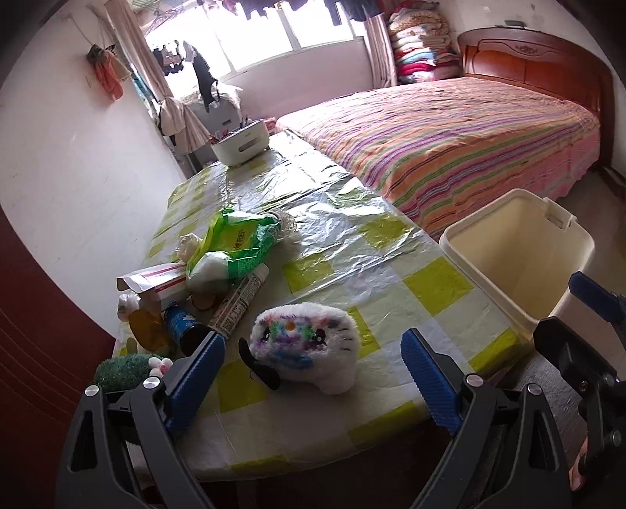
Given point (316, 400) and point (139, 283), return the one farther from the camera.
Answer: Point (139, 283).
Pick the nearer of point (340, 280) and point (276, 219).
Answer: Point (340, 280).
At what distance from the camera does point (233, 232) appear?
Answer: 0.308 m.
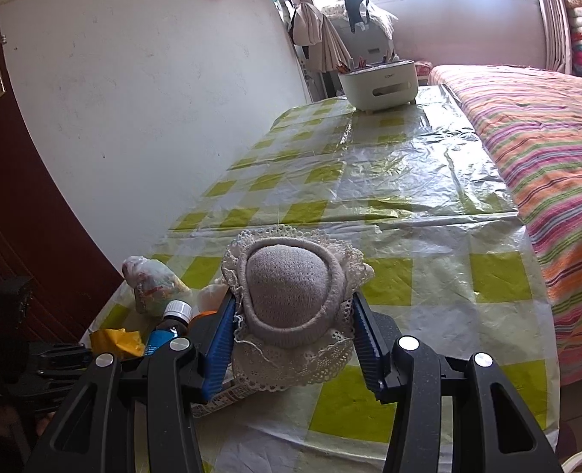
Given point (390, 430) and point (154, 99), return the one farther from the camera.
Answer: Point (154, 99).
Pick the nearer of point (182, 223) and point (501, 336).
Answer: Point (501, 336).
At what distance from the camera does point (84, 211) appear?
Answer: 0.461 m.
